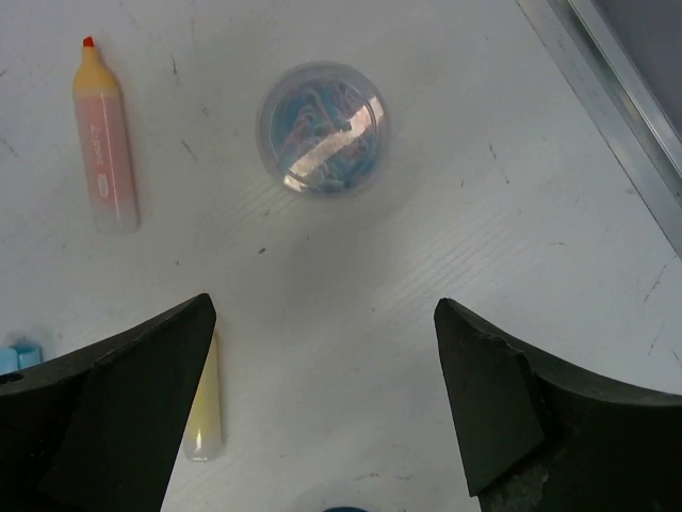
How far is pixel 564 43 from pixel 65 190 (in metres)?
0.293

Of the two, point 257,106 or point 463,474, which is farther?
point 463,474

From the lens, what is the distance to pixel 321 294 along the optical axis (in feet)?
0.822

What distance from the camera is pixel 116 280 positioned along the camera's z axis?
0.822 feet

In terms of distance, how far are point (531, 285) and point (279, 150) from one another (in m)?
0.165

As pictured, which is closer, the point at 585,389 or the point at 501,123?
the point at 585,389

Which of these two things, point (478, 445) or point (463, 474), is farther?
point (463, 474)

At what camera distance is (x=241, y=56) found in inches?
8.92

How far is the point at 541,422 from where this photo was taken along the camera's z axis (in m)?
0.073

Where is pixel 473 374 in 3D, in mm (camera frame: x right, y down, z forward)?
(35, 30, 110)

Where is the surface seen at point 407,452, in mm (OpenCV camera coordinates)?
(43, 123, 269)

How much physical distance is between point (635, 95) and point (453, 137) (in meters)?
0.103

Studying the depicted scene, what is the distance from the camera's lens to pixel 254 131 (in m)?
0.234

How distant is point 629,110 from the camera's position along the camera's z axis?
0.755 ft

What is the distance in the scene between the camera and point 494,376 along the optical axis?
0.312 ft

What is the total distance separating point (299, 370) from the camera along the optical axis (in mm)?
259

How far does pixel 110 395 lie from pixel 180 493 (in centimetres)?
23.8

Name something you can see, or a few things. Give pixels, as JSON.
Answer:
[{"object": "clear tub", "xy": [322, 128]}]
